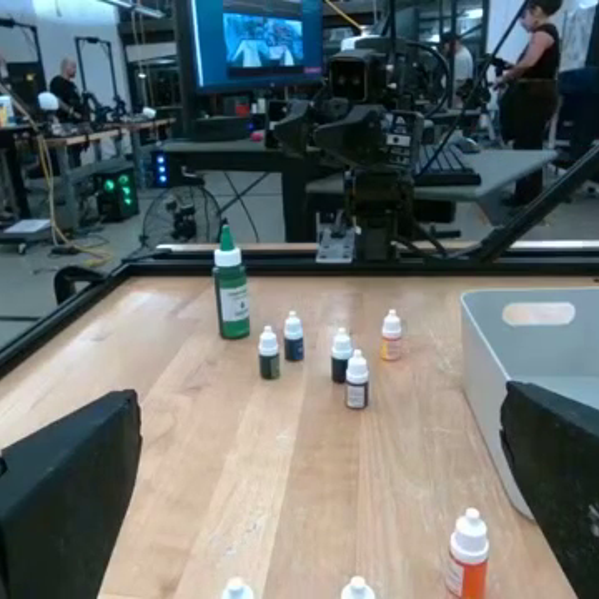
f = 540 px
**If the green bottle @ (232, 280) rolls and bumps the small orange bottle @ (468, 548), does the small orange bottle @ (468, 548) get pushed right or left as the camera sees it?**
Right.

**Working leftmost-first in the camera view, which should be grasped before the other, the small orange bottle @ (468, 548) or the green bottle @ (232, 280)?**
The green bottle.

**Which fits the blank to make this true, closer to or farther from: 'the green bottle @ (232, 280) is ___ the camera than the small orange bottle @ (468, 548)'?**
Farther from.

**Using top-left origin pixel coordinates, which of the green bottle @ (232, 280) or the small orange bottle @ (468, 548) has the maximum vertical coordinate?**
The small orange bottle.

**If a radar at the camera scanned the scene, which of the small orange bottle @ (468, 548) or the green bottle @ (232, 280) would give the shorter echo delay?**
The small orange bottle.

